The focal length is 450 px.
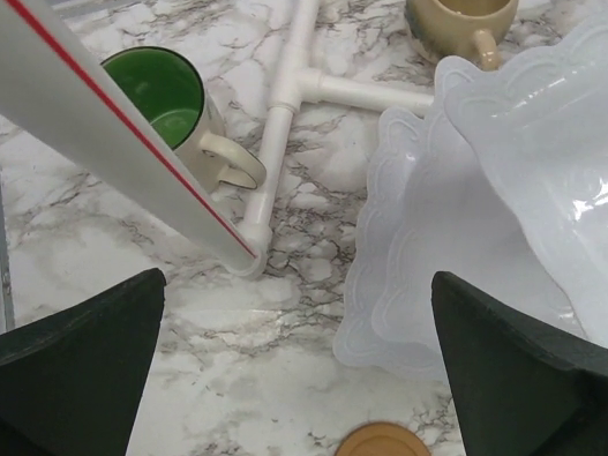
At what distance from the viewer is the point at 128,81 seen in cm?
38.6

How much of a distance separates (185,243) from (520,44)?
16.02 inches

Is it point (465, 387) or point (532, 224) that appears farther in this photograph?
point (532, 224)

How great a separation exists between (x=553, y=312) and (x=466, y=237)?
0.235 ft

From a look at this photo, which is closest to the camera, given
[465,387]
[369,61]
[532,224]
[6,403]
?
[6,403]

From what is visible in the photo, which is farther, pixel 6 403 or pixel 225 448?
pixel 225 448

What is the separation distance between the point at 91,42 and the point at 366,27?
30.2 centimetres

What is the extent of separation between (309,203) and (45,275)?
26.5 cm

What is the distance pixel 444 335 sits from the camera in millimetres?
135

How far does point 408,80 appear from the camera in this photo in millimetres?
469

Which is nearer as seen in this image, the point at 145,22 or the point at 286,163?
the point at 286,163

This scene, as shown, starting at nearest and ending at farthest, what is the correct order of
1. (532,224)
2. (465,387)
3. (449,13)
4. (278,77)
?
(465,387) → (532,224) → (449,13) → (278,77)

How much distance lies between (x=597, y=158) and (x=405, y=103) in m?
0.273

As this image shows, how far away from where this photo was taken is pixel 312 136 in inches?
18.10

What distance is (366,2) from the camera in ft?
1.614

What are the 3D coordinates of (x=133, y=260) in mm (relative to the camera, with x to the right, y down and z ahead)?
(-164, 31, 441)

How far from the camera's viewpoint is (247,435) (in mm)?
399

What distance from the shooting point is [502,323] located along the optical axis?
96mm

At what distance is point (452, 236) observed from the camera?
295mm

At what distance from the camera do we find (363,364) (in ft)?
1.269

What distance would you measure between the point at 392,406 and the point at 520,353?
34.3 cm

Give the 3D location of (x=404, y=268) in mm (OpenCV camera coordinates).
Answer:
(64, 26, 288)

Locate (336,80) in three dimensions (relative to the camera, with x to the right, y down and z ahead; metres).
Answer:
(0.032, -0.145, 0.441)
